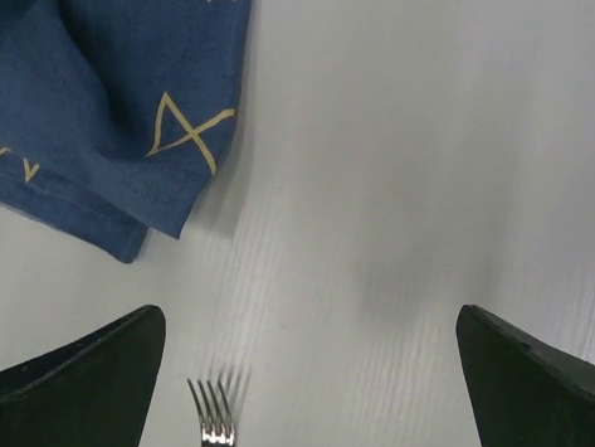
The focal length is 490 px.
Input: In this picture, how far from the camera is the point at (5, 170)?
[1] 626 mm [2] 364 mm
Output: 2
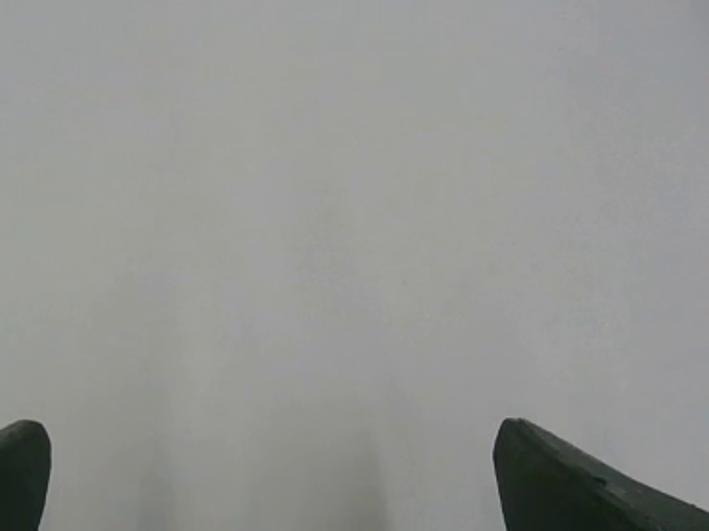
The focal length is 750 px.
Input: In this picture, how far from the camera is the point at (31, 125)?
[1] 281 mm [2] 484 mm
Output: 1
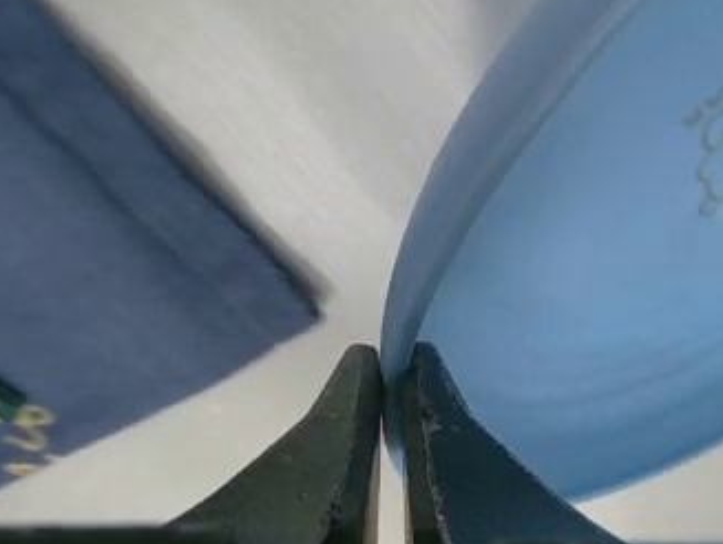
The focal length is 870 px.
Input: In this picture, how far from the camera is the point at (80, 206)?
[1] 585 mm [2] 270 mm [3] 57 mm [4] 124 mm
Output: 2
